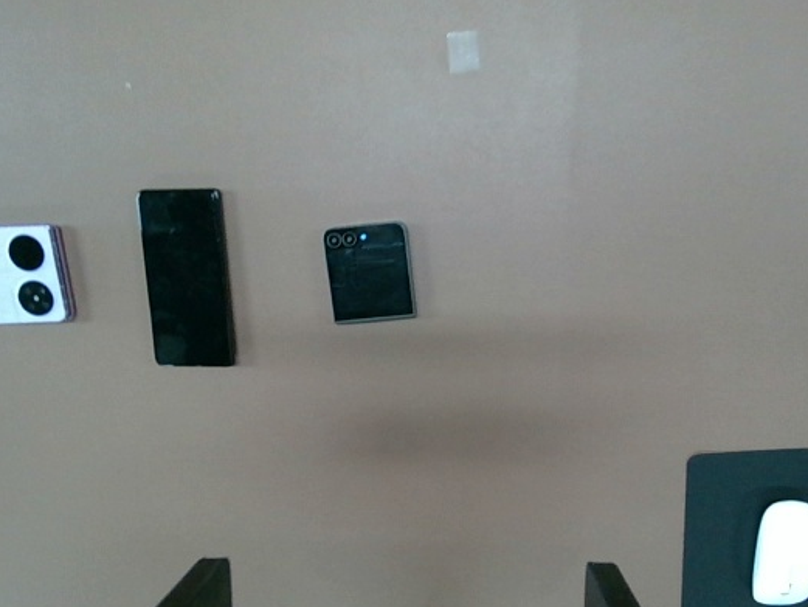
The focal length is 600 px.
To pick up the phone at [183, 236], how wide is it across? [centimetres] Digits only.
7.4
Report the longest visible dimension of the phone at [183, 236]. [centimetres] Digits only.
15.4
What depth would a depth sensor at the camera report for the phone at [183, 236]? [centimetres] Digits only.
51.9
